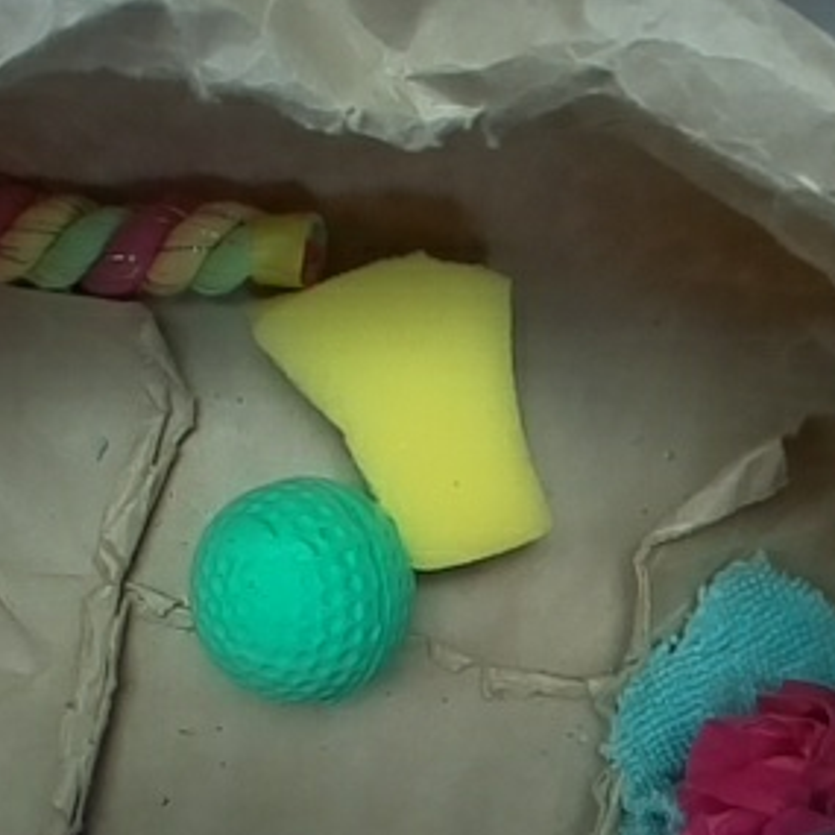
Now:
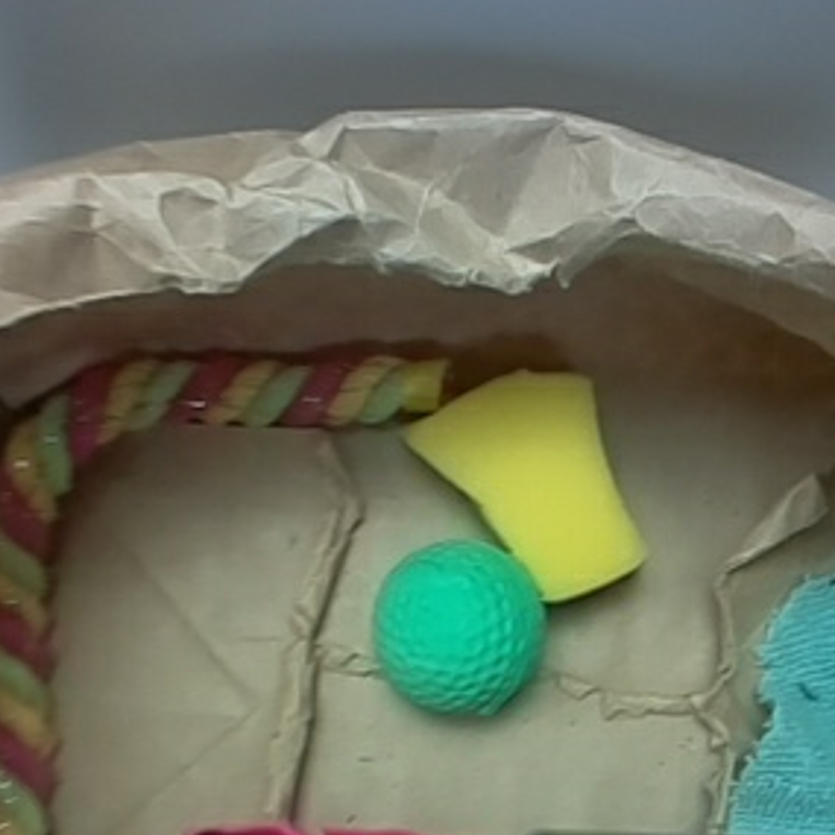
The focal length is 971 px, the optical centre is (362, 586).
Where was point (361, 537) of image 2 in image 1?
[193, 451]
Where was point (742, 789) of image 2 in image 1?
[640, 801]
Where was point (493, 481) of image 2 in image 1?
[364, 406]
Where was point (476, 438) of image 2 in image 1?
[347, 342]
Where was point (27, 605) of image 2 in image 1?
out of view
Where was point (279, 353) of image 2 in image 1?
[86, 185]
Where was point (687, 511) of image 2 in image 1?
[611, 447]
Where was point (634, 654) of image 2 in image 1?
[527, 623]
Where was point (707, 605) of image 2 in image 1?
[621, 573]
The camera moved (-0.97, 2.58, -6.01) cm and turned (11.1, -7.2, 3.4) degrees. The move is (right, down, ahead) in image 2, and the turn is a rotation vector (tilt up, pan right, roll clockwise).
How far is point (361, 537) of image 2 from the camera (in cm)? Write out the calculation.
Same point in image 1: (193, 451)
Lens distortion: small
With the camera's turn undone = (193, 451) rotated by (-11.1, 7.2, -3.4) degrees = (316, 647)
Disparity in y = 647 - 537 = 110 px
Pixels from centre = 647 - 586 = 61 px
Depth = (focal length * move down - pixels from centre * move ahead) / disparity = (971 * 2.58 - 61 * (-6.01)) / 110 = (2505.18 - (-366.61)) / 110 = 2871.79 / 110 = 26.1 cm
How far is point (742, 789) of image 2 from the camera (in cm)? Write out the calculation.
Same point in image 1: (640, 801)
Lens distortion: small
With the camera's turn undone = (640, 801) rotated by (-11.1, 7.2, -3.4) degrees = (822, 1003)
Disparity in y = 1003 - 789 = 214 px
Pixels from centre = 1003 - 586 = 417 px
Depth = (focal length * move down - pixels from centre * move ahead) / disparity = (971 * 2.58 - 417 * (-6.01)) / 214 = (2505.18 - (-2506.17)) / 214 = 5011.35 / 214 = 23.4 cm
